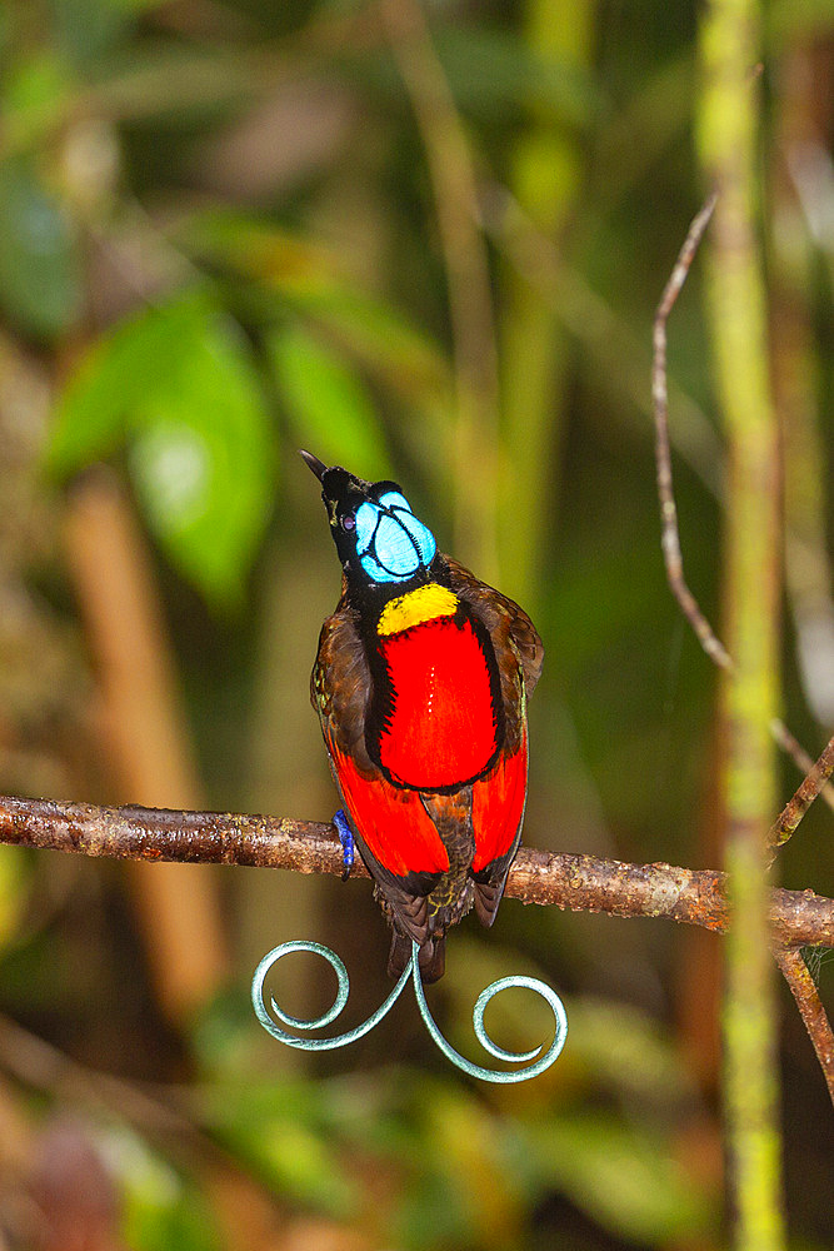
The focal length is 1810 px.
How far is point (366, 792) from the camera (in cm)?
55.2
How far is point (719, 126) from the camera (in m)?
0.46
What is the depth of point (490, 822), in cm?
54.3
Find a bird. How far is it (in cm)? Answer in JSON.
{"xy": [420, 718], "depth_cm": 51.8}
